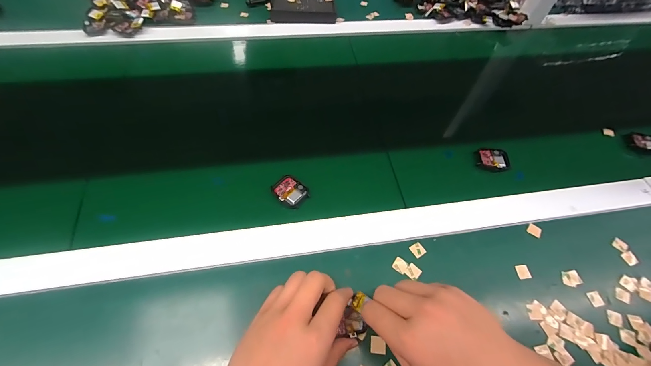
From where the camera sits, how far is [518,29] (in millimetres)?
640

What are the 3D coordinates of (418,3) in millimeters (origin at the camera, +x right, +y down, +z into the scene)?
(217, -418, 645)

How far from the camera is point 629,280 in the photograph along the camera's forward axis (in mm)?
338

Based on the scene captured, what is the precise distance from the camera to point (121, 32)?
51.4 cm

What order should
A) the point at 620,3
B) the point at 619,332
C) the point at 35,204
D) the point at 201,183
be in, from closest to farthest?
1. the point at 619,332
2. the point at 201,183
3. the point at 35,204
4. the point at 620,3

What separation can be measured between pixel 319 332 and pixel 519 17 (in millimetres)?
762

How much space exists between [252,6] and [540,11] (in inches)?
24.89

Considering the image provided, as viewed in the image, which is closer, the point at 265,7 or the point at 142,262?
the point at 265,7

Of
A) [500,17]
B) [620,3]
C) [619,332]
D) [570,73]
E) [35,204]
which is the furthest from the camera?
[570,73]

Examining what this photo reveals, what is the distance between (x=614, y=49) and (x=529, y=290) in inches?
34.97

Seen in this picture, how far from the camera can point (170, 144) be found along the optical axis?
1.985ft

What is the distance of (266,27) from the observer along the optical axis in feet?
1.88

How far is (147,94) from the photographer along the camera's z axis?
56.1cm

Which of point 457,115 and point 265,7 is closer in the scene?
point 265,7

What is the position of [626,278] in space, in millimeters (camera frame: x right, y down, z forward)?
(366, 117, 337)

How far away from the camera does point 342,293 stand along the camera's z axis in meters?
0.27

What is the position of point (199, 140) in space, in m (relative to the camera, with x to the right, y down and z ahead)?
(-0.294, -0.100, 0.649)

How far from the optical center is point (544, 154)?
615 millimetres

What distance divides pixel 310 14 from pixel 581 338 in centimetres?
67.7

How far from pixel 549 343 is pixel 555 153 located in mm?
457

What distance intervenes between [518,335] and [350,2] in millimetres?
706

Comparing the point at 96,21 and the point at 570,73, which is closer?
the point at 96,21

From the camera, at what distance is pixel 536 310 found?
0.31m
